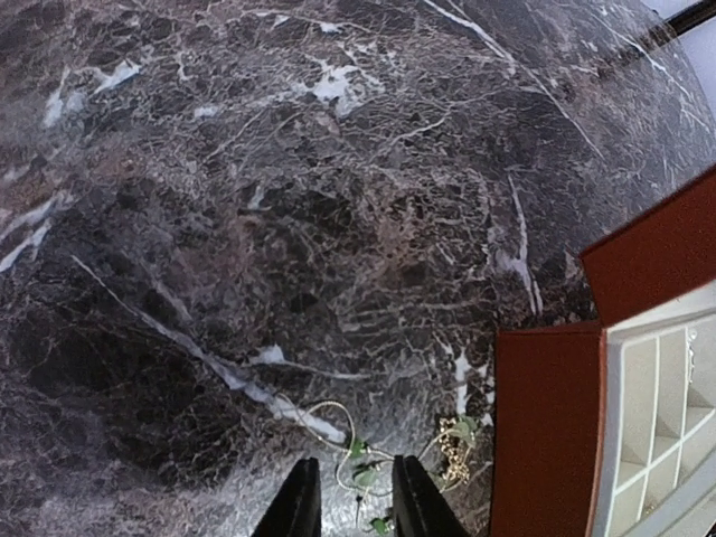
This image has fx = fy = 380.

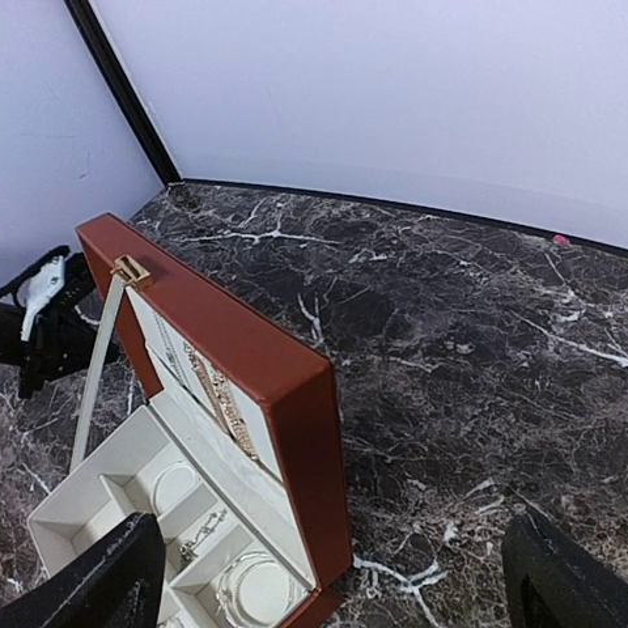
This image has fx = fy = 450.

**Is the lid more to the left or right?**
left

